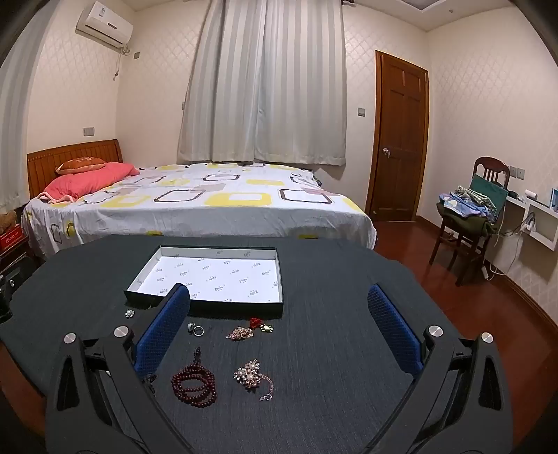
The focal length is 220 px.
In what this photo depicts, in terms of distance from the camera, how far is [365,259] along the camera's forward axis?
1.916ft

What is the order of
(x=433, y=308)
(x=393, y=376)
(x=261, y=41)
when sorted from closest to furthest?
1. (x=393, y=376)
2. (x=433, y=308)
3. (x=261, y=41)

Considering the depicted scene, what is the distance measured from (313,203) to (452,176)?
2.046m

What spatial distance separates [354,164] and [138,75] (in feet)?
8.663

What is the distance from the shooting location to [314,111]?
1.842m

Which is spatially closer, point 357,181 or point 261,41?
point 261,41

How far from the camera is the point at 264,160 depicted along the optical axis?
6.573 feet

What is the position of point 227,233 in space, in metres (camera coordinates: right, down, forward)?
(-0.181, 0.027, 0.737)

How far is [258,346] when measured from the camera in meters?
0.306

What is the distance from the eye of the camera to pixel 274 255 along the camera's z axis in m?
0.554

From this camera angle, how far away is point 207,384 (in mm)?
219

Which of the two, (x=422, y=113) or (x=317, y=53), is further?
(x=422, y=113)

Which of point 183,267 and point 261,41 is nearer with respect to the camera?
point 183,267

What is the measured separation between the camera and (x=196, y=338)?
306mm

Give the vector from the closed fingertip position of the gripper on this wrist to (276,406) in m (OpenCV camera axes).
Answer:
(-0.005, 0.199, 0.077)

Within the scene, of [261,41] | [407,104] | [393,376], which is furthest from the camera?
[407,104]

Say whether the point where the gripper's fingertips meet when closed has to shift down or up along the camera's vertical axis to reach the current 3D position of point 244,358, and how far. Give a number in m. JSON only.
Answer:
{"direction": "down", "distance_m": 0.167}

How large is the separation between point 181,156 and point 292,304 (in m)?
2.013

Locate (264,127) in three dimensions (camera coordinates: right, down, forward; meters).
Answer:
(-0.134, -0.922, 1.888)

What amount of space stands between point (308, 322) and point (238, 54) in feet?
7.333

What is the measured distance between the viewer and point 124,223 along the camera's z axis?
0.710 m

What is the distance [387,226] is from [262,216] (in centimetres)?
198.0

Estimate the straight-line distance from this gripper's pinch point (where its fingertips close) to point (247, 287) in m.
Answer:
0.338

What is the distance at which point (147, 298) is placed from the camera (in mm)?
342

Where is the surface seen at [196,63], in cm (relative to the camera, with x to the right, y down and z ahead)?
(-81.6, -159.2, 155.7)

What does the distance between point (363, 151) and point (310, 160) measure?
616 millimetres

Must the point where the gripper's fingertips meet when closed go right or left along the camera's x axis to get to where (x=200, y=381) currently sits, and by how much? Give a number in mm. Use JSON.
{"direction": "left", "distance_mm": 112}
